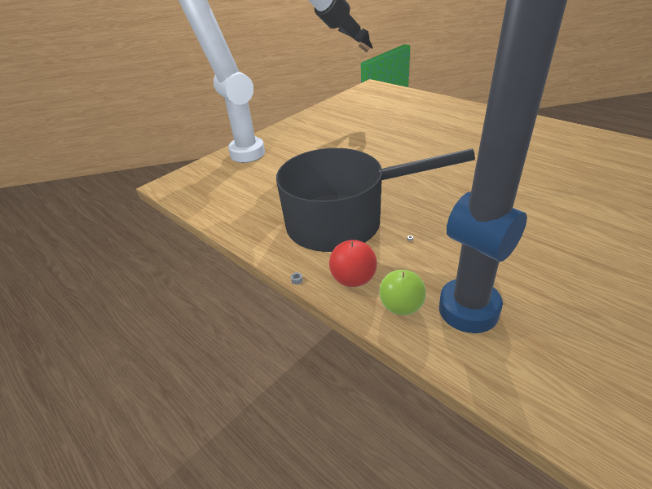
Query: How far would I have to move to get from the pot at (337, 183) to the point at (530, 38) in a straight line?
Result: 0.558 m
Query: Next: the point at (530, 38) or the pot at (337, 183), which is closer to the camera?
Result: The point at (530, 38)
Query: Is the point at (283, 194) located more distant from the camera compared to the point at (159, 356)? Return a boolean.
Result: False
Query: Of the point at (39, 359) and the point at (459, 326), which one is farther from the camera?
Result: The point at (39, 359)
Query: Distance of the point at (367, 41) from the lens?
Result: 1.117 m
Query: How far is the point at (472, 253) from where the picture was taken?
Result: 0.560 m
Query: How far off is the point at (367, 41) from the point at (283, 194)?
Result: 0.594 m
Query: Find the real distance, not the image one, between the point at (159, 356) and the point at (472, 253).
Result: 1.561 m
